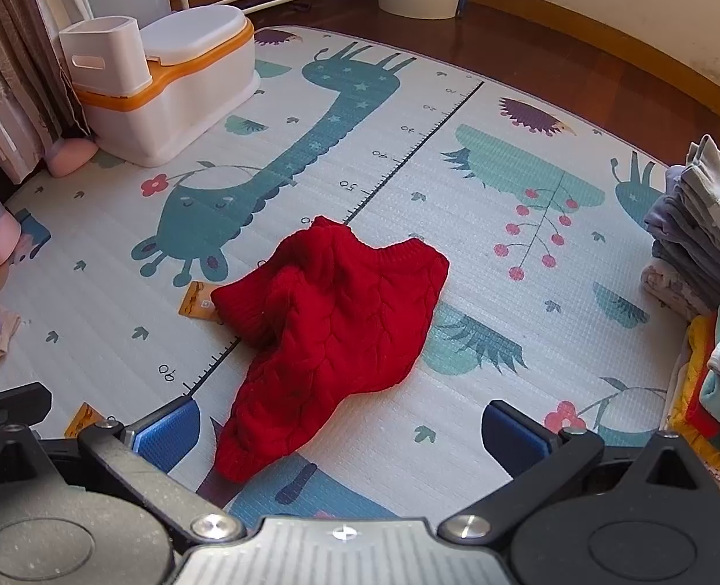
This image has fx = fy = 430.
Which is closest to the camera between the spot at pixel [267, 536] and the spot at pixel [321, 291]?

the spot at pixel [267, 536]

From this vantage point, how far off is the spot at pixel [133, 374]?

50.5 cm

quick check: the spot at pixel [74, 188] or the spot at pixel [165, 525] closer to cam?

the spot at pixel [165, 525]

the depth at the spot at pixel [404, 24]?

113.1 cm

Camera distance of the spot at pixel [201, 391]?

49.6 cm

